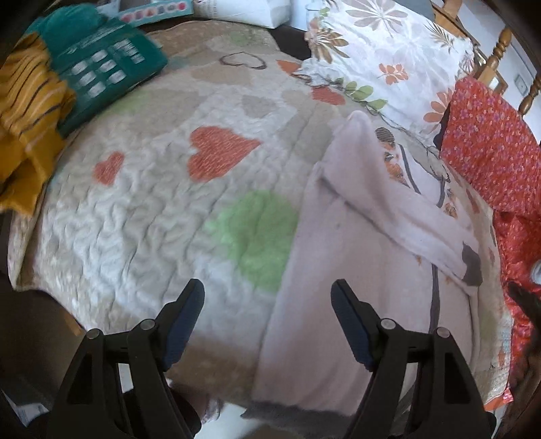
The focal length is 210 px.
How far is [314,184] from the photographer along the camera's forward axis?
233 millimetres

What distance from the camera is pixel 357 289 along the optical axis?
0.609ft

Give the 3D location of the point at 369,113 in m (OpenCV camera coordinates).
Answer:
(0.239, -0.265, 0.393)

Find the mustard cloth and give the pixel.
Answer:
(26,128)

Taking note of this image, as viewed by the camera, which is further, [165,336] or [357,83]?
[357,83]

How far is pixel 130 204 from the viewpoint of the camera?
164 millimetres

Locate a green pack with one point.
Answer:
(104, 67)

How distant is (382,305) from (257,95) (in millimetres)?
355

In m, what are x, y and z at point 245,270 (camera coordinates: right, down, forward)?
(-0.018, 0.037, 0.169)

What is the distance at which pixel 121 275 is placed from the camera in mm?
142

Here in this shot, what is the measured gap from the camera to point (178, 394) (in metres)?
0.119

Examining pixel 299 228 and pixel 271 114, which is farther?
pixel 271 114

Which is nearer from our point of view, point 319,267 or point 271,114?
point 319,267

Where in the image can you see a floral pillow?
(389, 57)

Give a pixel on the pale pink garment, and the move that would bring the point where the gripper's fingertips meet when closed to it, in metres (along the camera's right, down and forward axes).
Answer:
(338,269), offset (0.069, 0.007, 0.060)

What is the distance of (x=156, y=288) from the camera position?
147 millimetres

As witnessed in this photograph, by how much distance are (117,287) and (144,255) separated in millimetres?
40

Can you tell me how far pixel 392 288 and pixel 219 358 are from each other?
194mm

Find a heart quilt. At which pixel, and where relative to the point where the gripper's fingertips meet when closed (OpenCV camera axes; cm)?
(142,209), offset (-11.5, -5.0, 3.6)

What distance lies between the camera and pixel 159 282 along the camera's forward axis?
0.150 m

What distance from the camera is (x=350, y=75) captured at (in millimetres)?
372

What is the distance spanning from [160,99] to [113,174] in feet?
0.476
